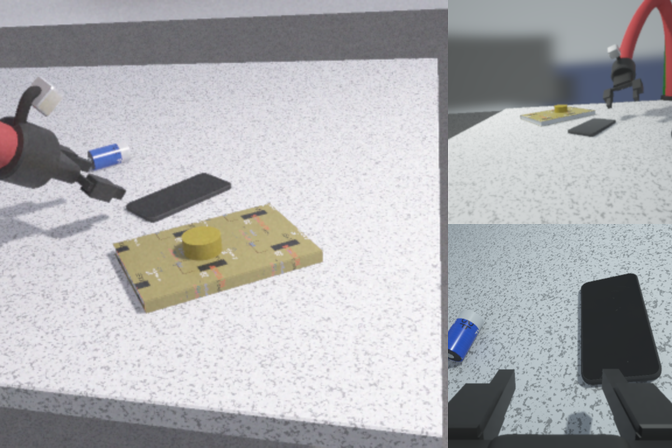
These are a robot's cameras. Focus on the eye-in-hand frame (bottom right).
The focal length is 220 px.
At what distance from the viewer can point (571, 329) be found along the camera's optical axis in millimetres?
253

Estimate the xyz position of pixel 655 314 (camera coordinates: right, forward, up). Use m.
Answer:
(0.100, 0.231, 0.023)

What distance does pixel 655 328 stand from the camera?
8.68 inches

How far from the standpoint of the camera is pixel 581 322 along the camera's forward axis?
244mm

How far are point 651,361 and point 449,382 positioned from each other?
0.225 meters

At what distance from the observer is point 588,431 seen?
0.586 feet

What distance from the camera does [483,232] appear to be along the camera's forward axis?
54.2 cm

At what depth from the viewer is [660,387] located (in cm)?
18.4

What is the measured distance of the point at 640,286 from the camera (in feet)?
0.863

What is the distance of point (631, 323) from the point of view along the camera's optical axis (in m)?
0.223

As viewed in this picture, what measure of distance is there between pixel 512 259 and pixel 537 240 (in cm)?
6.5

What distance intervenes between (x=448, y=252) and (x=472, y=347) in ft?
1.202

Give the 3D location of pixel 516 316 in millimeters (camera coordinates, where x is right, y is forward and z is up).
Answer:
(-60, 299, 28)

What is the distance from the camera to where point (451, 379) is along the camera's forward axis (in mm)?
261

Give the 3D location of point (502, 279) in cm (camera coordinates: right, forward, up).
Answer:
(-9.9, 37.2, 9.8)

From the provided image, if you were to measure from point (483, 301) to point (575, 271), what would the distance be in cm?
15.3
